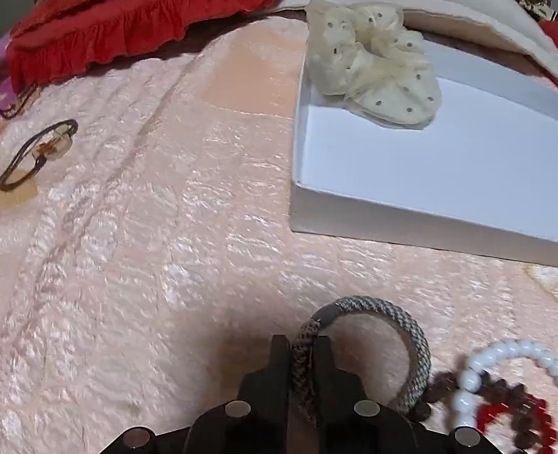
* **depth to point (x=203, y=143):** 7.7 inches.
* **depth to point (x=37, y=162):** 7.8 inches.
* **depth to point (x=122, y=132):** 8.2 inches.
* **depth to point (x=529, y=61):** 12.1 inches.
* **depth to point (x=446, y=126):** 8.4 inches.
